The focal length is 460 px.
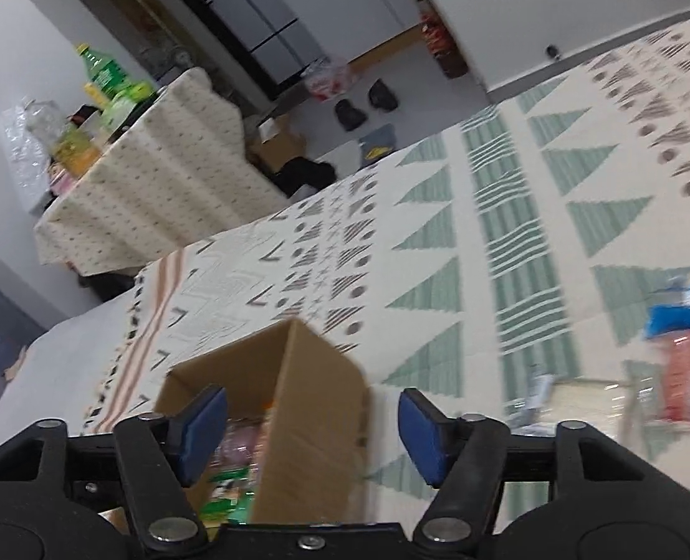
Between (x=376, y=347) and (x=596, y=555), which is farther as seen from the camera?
(x=376, y=347)

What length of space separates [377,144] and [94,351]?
1297 mm

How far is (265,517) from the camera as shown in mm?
204

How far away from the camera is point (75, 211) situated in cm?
83.5

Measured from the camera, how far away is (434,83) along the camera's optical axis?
1.810 meters

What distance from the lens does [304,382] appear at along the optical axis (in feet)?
0.906

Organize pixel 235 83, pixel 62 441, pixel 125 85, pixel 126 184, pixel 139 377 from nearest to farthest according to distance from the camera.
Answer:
pixel 62 441, pixel 139 377, pixel 126 184, pixel 125 85, pixel 235 83

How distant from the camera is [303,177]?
1.672m

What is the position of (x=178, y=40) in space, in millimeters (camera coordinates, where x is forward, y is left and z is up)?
(2793, 1136, 1682)

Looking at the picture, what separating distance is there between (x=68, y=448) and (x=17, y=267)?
1768mm

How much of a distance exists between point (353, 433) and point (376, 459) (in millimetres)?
35

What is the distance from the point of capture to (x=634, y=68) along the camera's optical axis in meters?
0.398

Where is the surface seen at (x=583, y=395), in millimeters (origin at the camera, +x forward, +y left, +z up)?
(226, -131, -62)

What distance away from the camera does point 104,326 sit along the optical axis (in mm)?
866

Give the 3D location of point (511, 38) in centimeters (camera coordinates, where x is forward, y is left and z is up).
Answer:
(124.2, -52.9, 74.7)

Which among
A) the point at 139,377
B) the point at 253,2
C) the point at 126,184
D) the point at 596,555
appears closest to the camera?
the point at 596,555

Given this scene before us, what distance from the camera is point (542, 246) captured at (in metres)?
0.349

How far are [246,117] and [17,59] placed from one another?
1.856 m

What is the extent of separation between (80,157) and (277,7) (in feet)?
8.094

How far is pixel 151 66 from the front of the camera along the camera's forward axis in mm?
2623

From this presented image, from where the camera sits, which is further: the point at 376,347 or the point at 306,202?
the point at 306,202

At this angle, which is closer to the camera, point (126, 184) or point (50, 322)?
point (126, 184)

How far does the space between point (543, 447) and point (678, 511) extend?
35 mm
